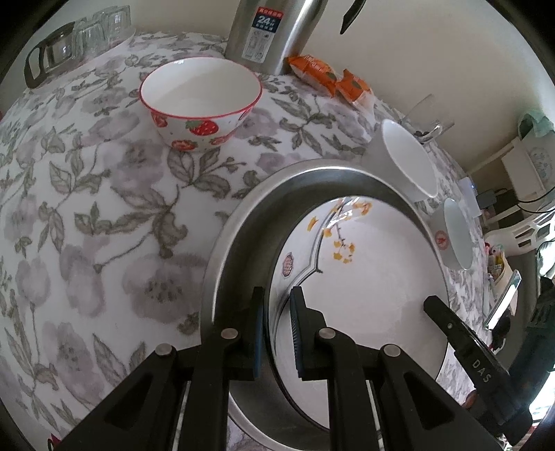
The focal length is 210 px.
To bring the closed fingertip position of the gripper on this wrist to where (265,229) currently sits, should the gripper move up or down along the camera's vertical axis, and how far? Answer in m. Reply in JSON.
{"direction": "up", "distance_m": 0.041}

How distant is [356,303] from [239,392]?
11.7cm

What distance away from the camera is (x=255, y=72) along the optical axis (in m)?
0.261

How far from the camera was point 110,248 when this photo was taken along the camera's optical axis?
135 millimetres

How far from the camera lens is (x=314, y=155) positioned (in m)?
0.236

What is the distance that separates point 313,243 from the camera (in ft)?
0.496

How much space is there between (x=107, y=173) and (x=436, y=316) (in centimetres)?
33.3

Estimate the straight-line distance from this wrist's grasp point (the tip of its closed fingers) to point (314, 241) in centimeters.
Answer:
4.7

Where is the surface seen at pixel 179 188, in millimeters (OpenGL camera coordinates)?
(-86, 44, -171)

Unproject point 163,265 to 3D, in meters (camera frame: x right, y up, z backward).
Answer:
(-0.088, -0.021, -0.149)

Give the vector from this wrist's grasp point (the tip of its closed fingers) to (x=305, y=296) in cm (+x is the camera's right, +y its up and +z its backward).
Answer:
(2.0, -0.6, -1.5)

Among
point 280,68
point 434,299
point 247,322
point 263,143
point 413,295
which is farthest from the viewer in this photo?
point 280,68

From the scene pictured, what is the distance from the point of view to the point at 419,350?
0.152 metres

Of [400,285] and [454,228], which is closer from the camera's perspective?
[400,285]

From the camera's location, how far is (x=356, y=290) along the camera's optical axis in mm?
166

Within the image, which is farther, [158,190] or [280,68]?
[280,68]

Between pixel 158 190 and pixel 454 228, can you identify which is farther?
pixel 454 228

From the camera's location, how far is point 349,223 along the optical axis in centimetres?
16.8

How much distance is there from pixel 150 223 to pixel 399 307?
0.779ft

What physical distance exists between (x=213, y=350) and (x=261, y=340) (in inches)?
0.99

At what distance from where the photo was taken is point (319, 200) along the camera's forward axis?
14.6 centimetres

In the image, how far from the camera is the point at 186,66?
0.511ft

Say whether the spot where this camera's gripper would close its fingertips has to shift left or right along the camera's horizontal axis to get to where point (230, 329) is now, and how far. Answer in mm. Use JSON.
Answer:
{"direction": "left", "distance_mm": 19}

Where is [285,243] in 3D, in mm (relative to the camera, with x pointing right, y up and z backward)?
(5, -3, -129)

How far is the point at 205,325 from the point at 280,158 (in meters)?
0.183

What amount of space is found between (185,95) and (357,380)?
11.36 inches

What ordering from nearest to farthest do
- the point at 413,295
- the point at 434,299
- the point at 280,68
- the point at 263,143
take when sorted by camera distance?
the point at 434,299, the point at 413,295, the point at 263,143, the point at 280,68
